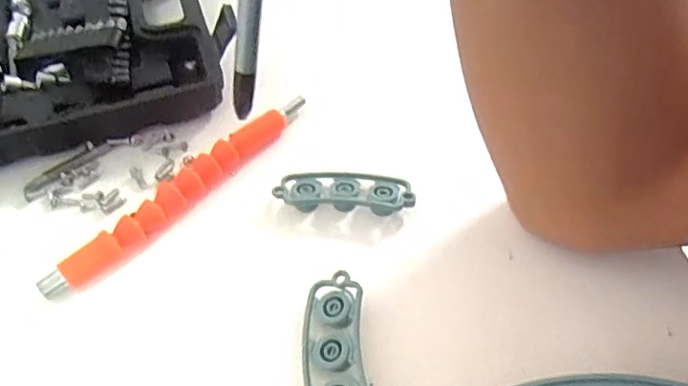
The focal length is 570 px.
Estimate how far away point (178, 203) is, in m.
0.290
